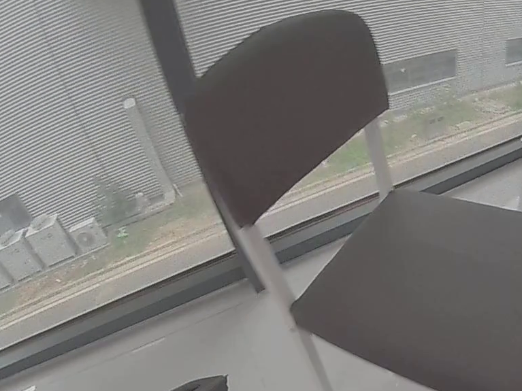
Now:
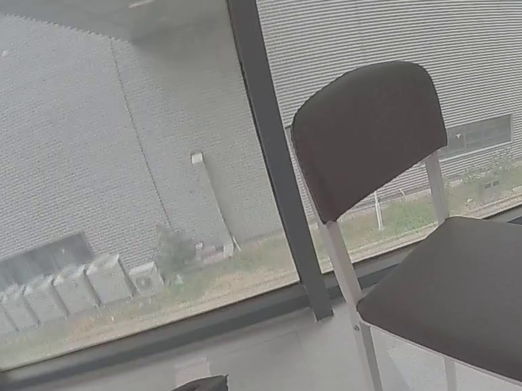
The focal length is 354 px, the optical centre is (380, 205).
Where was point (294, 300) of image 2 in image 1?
[233, 270]
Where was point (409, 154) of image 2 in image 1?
[346, 125]
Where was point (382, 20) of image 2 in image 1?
out of view
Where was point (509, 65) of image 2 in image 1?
[462, 7]
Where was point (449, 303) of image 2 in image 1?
[395, 310]
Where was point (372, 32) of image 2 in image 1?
out of view
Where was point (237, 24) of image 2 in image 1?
out of view
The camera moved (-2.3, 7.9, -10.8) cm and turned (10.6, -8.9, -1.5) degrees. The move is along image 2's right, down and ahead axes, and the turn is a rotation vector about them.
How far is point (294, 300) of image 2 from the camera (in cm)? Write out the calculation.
Match in image 1: (233, 270)
Lens distortion: too large to triangulate
Depth by eye ≈ 119.5 cm
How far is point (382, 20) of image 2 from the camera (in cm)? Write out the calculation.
Match in image 1: out of view, so can't triangulate
Depth by eye ≈ 109.3 cm
